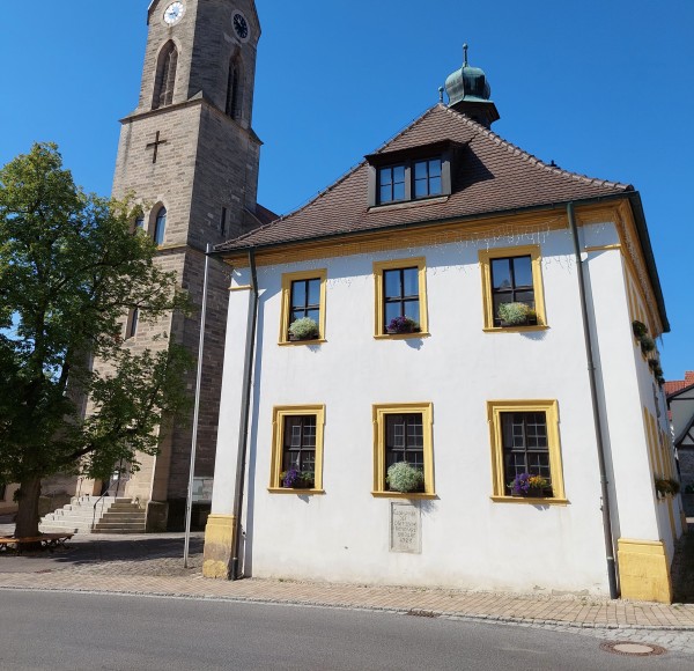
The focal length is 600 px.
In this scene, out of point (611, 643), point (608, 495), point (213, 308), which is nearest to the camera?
point (611, 643)

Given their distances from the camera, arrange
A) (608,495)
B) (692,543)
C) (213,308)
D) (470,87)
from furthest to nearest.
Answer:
(213,308) > (470,87) > (692,543) > (608,495)

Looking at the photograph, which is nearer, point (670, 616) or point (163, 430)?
point (670, 616)

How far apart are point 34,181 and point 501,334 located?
13545 millimetres

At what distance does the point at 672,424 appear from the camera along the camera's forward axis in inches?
1378

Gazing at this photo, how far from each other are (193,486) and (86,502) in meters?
11.2

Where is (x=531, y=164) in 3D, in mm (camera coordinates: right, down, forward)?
(3971, -3672, 12836)

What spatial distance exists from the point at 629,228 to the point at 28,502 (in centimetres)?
1674

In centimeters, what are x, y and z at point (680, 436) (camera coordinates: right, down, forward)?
(1848, 561, 3303)

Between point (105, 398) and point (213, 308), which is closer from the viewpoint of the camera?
point (105, 398)

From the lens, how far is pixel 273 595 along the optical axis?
33.7ft

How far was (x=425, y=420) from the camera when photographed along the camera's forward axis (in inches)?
453

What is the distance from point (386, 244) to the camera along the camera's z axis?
1281 cm

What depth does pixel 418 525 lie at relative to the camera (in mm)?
11109

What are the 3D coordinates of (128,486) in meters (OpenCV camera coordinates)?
(-8.09, 5.60, 22.12)

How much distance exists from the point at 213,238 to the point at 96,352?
9521 millimetres

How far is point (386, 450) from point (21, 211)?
12401mm

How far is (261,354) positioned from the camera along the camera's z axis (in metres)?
13.3

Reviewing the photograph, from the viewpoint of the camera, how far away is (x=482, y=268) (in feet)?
38.9

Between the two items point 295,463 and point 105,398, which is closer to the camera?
point 295,463

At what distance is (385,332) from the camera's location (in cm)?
1239

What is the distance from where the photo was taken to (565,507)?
1016 cm

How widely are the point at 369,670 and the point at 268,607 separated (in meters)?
3.67
